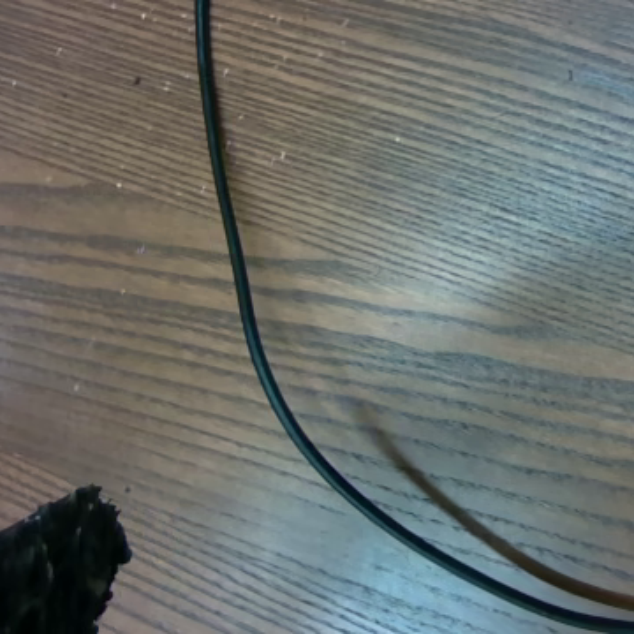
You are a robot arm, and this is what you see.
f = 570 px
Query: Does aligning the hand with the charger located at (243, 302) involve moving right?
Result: no
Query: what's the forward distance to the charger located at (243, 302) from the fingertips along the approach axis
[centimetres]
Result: 11.9
